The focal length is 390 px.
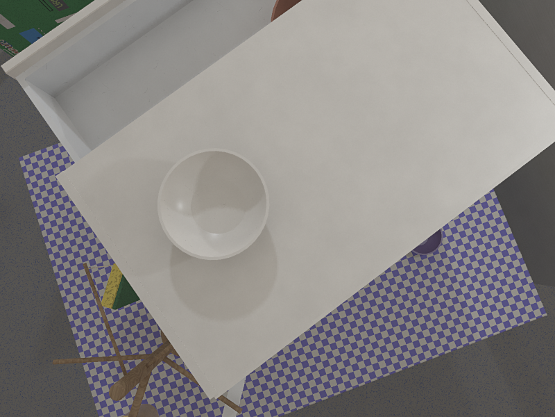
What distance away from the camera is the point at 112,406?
0.885 metres

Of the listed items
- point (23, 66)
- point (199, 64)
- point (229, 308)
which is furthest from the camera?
point (199, 64)

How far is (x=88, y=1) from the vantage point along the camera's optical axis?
3.321 feet

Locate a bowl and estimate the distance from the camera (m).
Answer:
(213,203), 0.432 m

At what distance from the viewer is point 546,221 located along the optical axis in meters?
1.015

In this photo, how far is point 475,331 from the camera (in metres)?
0.887

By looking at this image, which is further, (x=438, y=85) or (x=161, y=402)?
(x=161, y=402)

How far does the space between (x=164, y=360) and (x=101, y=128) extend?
413 mm

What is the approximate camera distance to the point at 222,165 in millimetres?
425

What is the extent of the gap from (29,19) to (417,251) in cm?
111.6

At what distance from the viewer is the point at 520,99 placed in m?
0.441

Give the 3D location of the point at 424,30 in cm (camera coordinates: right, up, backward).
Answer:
(16.9, 20.4, -45.0)

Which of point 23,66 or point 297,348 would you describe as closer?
point 23,66

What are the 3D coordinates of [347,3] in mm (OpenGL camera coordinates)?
(82, 238, -455)

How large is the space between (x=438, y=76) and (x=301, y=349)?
0.659 m

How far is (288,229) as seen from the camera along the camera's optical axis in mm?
432

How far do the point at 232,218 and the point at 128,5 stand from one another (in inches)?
11.89

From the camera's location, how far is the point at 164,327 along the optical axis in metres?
0.424
